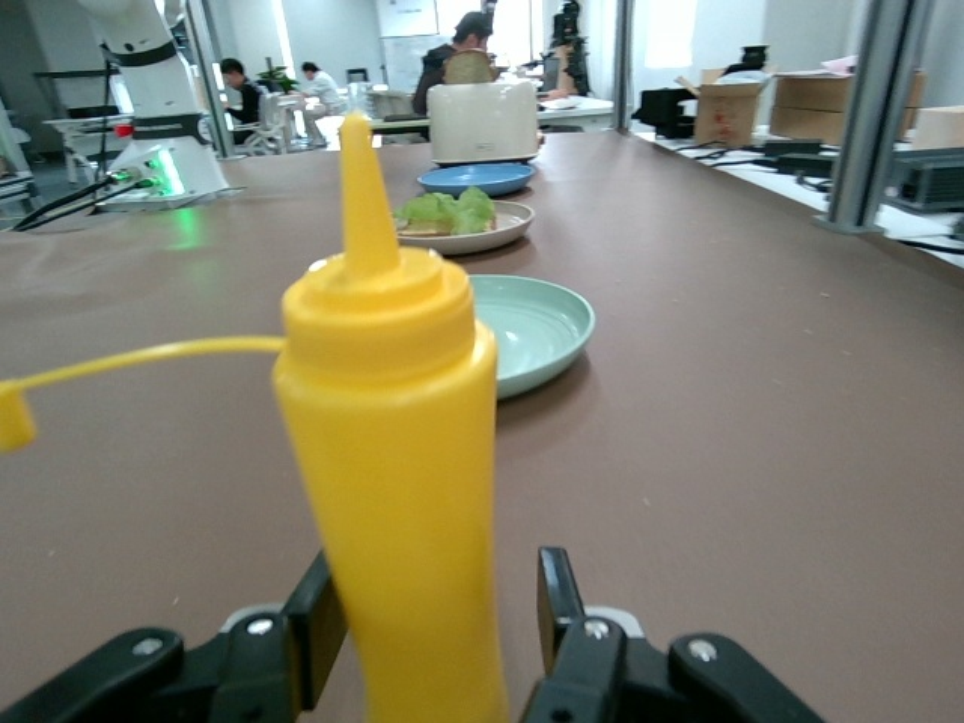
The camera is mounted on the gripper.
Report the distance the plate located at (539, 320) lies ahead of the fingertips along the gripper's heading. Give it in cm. Something like 29.3 cm.
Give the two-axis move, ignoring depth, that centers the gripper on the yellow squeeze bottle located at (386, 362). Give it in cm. It needs 0.7 cm to the left and 6.7 cm up.
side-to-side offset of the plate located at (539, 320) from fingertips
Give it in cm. 5.5 cm to the right or so.
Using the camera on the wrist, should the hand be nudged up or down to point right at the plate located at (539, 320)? Shift up, then it points at the plate located at (539, 320).
